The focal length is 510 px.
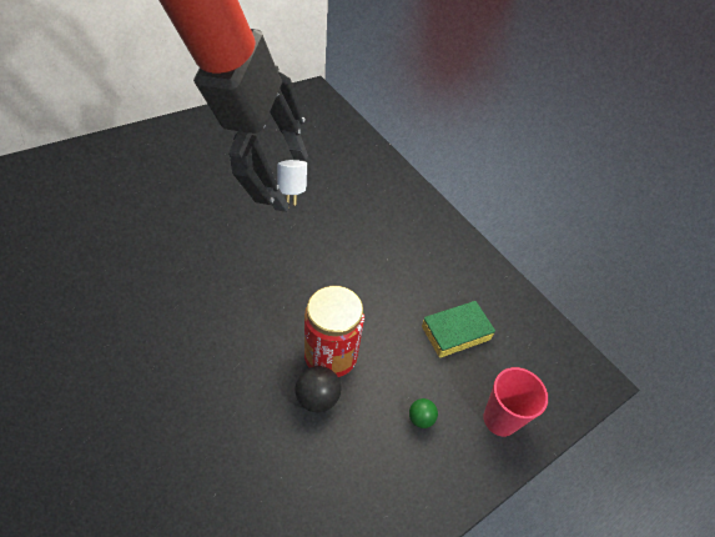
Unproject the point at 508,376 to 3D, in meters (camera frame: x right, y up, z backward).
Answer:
(0.221, -0.158, -0.734)

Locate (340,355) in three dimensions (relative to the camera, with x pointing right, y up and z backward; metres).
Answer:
(-0.024, -0.126, -0.739)

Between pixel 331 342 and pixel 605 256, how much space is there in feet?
5.036

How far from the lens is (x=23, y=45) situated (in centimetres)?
93.6

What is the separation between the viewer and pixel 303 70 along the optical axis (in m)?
1.294

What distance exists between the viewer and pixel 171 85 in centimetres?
113.4

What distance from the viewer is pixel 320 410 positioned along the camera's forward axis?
727mm

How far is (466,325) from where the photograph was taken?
84.6cm

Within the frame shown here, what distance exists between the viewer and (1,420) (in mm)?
721

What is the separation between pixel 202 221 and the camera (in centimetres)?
98.1

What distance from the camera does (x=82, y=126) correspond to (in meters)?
1.092

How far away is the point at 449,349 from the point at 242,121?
1.747 ft

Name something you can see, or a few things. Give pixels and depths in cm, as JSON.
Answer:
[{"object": "sponge", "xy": [457, 329], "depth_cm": 84.0}, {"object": "ball", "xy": [423, 413], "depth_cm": 72.8}, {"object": "cup", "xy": [517, 397], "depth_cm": 76.2}, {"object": "charger", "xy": [292, 177], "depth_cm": 53.4}]

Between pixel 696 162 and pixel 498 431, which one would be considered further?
pixel 696 162

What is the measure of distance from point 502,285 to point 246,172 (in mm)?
628

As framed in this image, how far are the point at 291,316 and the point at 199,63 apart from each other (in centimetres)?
53.4
